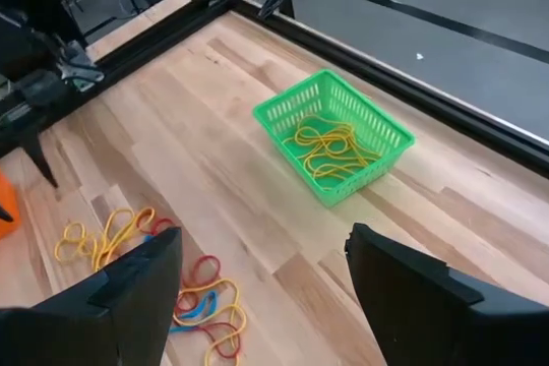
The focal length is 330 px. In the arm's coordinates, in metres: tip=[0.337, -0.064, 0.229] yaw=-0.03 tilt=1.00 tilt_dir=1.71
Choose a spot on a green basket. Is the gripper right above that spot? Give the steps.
Green basket: pixel (324, 97)
Going straight down, the gripper lands at: (318, 352)
Gap right in the picture ≈ 0.052 m
Gap up in the picture ≈ 0.295 m
Picture right, in the arm's axes = (cos(yaw), sin(yaw)) = (cos(-0.03), sin(-0.03)) = (1.000, -0.030)
Picture up, in the arm's axes = (-sin(yaw), cos(yaw)) = (0.030, 1.000)
Move = gap right · picture right + gap up · picture up = 0.052 · (1.000, -0.030) + 0.295 · (0.030, 1.000) = (0.061, 0.293) m
Target = tip + move = (0.337, -0.064) + (0.061, 0.293) = (0.398, 0.229) m
Distance to move = √(0.061² + 0.293²) = 0.299 m
Lined up (within 0.02 m)? 0.299 ≥ 0.02, so no
